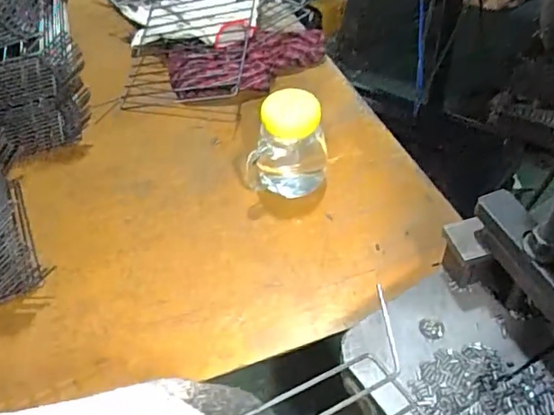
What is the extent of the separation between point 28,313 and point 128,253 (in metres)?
0.120

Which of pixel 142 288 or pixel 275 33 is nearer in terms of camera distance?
pixel 142 288

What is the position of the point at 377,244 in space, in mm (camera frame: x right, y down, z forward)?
(109, 41, 588)

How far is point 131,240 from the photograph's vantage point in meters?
0.622

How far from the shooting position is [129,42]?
919mm

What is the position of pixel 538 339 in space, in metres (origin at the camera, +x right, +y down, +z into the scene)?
(0.212, 0.108, 0.443)

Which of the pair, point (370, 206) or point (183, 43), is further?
point (183, 43)

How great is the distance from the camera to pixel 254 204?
63.8cm

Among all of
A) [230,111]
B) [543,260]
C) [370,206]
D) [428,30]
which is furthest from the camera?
[428,30]

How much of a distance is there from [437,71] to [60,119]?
2.746 ft

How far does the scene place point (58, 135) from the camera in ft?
2.368

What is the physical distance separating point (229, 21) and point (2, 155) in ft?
1.249

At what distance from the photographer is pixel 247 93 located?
0.775 meters

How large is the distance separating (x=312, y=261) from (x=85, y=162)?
34.6 cm

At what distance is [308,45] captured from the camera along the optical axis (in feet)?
2.762

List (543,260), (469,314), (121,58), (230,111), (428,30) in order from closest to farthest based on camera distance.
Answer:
(543,260)
(469,314)
(230,111)
(121,58)
(428,30)

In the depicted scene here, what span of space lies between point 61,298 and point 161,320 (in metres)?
0.115

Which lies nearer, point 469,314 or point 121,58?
point 469,314

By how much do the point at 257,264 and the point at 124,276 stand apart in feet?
0.482

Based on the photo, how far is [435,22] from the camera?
1.168 meters

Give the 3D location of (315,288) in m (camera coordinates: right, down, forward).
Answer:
(0.039, 0.084, 0.557)

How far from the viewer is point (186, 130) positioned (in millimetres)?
743

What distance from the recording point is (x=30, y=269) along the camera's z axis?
538 millimetres
